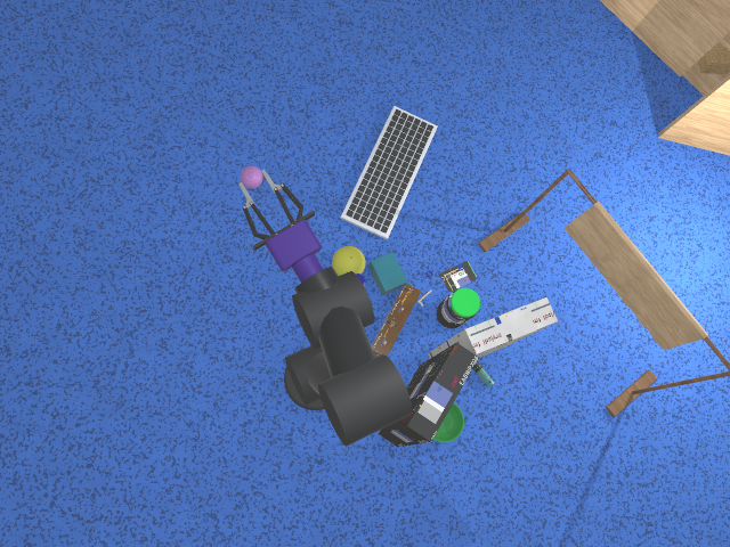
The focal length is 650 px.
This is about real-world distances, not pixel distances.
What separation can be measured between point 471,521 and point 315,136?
1.02 metres

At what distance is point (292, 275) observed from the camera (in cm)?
157.7

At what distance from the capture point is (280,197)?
123.4 cm

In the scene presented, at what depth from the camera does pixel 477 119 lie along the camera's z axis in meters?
1.79

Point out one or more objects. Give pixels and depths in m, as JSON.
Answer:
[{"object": "box", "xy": [431, 396], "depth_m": 1.243}, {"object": "keyboard", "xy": [389, 172], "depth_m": 1.683}, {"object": "card", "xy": [457, 276], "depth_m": 1.646}, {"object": "block", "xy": [387, 274], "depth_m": 1.570}]

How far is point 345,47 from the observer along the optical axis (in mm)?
1786

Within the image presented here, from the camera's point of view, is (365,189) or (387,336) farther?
(365,189)

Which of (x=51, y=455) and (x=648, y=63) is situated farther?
(x=648, y=63)

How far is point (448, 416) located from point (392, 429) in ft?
0.76

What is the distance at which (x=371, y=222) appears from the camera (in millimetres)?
1631

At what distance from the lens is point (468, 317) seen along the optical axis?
1498 mm

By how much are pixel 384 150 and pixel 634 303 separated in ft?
2.35

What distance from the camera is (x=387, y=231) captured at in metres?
1.64

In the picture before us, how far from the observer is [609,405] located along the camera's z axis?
160.3 cm

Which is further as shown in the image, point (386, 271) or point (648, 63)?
point (648, 63)

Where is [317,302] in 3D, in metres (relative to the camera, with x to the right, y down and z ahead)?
(-0.085, 0.052, 1.168)

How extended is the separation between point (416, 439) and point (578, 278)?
0.70 metres

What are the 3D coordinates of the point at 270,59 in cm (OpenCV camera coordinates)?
(-25.1, -57.1, 173.7)
